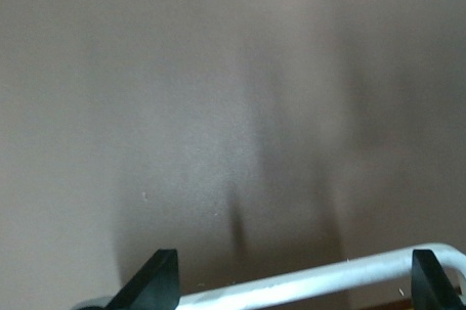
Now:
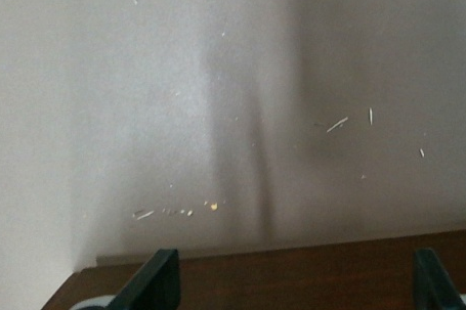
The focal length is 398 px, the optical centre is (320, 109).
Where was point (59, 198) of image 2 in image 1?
out of view
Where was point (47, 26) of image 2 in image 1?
[82, 230]
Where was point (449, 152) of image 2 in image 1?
hidden
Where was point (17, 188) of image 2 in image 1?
out of view
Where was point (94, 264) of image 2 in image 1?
out of view
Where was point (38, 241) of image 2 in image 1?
out of view
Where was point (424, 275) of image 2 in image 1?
on the gripper
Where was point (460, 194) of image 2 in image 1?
out of view
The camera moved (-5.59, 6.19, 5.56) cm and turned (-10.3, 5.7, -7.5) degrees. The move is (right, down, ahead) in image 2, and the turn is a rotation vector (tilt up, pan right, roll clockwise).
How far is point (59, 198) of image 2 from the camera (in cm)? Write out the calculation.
Match in image 1: out of view, so can't triangulate
Depth by eye ≈ 25.0 cm
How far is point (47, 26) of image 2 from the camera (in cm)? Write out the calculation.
Match in image 1: (82, 230)
Lens distortion: small
Corrected for the turn = (82, 230) rotated by (10.3, -5.7, 7.5) degrees = (24, 125)
Shift in y = 125 - 26 = 99 px
Pixels from centre = 125 - 109 = 16 px
Depth = (focal length · move down - pixels from centre · move ahead) / shift = (398 · 6.19 - 16 · 5.56) / 99 = (2463.62 - 88.96) / 99 = 2374.66 / 99 = 24.0 cm
